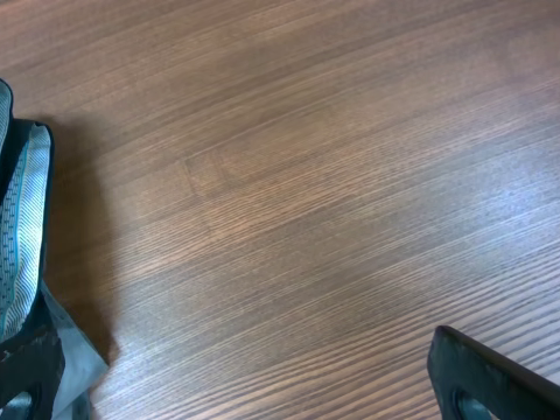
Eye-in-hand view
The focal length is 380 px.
Question: Depth of point (149,399) from the viewer? Report lengths in cm.
Answer: The range from the camera to point (149,399) is 33.1 centimeters.

Question: Depth of point (366,322) from the viewer? Report lengths in cm.
Answer: The range from the camera to point (366,322) is 36.1 centimeters.

Question: Depth of point (147,202) from the viewer? Report lengths in cm.
Answer: The range from the camera to point (147,202) is 37.8 centimeters.

Question: Depth of point (324,323) from the viewer? Report lengths in cm.
Answer: The range from the camera to point (324,323) is 35.8 centimeters.

